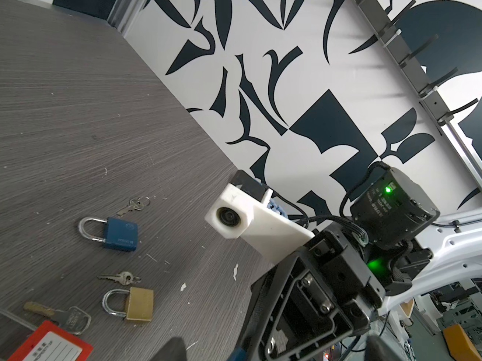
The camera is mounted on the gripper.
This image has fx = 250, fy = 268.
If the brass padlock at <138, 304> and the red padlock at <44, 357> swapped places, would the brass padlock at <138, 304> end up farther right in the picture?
No.
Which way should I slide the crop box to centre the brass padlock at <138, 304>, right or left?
Left.
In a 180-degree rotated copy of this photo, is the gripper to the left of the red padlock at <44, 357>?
Yes.
